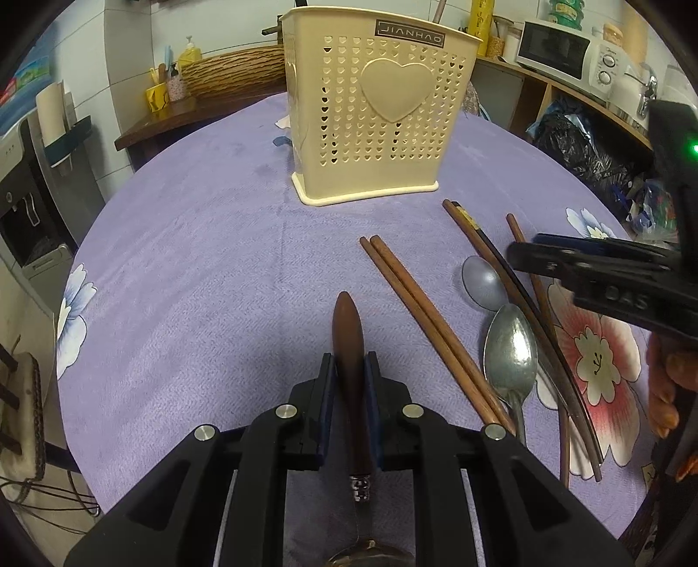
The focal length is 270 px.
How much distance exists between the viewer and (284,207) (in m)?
0.204

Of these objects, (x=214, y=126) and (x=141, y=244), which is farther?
(x=214, y=126)

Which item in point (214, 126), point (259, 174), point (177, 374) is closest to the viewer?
point (177, 374)

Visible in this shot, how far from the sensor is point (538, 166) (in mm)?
335

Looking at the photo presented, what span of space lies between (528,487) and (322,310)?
0.129m

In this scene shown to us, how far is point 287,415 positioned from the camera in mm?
74

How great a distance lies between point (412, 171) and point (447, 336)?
15.0 centimetres

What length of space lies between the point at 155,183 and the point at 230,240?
17.8 centimetres

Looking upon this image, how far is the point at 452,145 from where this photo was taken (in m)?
0.320

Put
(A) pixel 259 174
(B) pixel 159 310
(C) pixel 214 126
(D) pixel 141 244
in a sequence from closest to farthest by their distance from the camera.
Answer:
(B) pixel 159 310
(D) pixel 141 244
(A) pixel 259 174
(C) pixel 214 126

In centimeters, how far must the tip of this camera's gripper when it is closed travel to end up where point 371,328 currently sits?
2.4

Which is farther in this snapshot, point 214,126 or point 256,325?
point 214,126

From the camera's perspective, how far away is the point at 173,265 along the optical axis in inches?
6.37

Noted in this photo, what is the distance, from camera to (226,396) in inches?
4.54

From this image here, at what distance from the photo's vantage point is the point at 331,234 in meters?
0.187

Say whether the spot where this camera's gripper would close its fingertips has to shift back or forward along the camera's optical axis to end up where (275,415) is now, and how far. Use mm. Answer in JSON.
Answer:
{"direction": "back", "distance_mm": 56}

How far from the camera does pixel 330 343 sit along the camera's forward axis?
13.8 centimetres

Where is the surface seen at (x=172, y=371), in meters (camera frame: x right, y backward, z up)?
(-0.097, -0.118, -0.043)

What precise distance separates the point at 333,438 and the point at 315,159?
177 millimetres

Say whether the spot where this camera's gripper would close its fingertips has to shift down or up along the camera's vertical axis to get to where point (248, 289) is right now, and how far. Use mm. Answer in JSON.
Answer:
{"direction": "up", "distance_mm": 36}

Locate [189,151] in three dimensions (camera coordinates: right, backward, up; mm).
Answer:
(-221, -284, 195)

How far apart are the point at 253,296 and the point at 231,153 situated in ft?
0.736

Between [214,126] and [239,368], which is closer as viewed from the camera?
[239,368]

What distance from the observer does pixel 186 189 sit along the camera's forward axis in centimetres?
22.2

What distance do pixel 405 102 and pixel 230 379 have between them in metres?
0.208

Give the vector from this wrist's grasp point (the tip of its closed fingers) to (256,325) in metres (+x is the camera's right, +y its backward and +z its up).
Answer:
(-0.051, -0.010, 0.017)

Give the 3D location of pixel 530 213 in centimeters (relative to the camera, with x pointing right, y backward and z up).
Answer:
(19.9, -23.7, 8.7)
